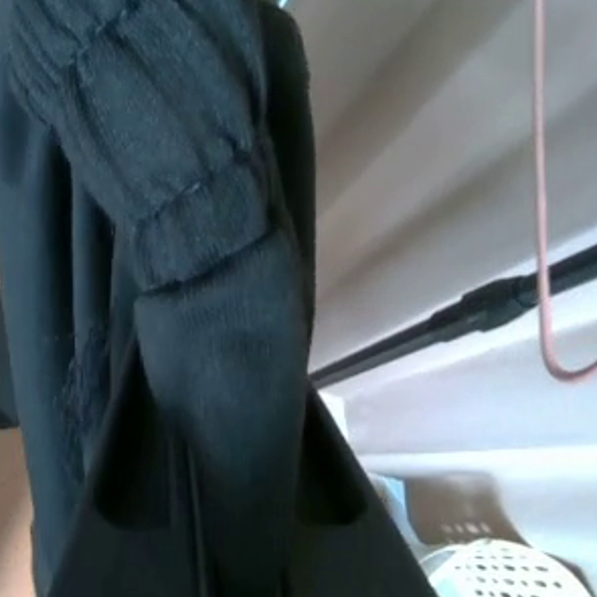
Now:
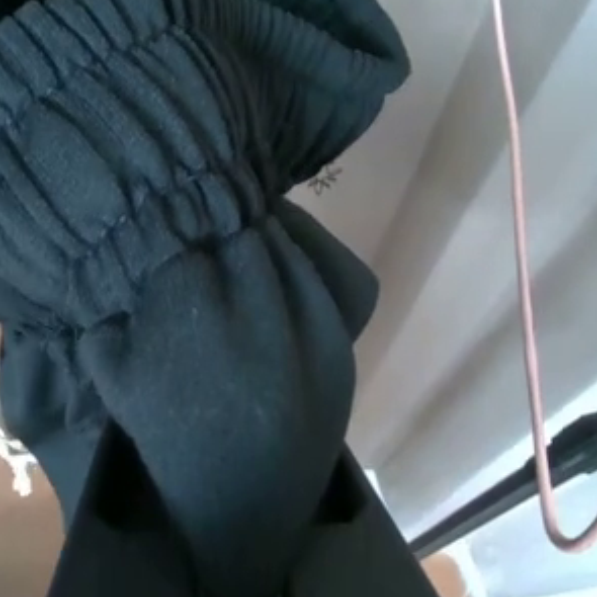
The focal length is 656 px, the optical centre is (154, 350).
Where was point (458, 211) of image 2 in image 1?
[446, 71]
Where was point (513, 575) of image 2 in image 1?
[376, 434]
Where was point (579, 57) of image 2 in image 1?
out of view
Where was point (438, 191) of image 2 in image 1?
[435, 44]
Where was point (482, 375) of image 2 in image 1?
[412, 245]
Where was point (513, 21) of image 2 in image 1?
out of view
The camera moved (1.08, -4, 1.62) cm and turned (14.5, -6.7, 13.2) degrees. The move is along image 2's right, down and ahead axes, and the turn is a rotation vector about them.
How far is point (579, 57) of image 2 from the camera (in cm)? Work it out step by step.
Match in image 1: out of view, so can't triangulate
Depth by eye ≈ 46.4 cm
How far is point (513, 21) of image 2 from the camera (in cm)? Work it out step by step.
Match in image 1: out of view, so can't triangulate
Depth by eye ≈ 48.2 cm
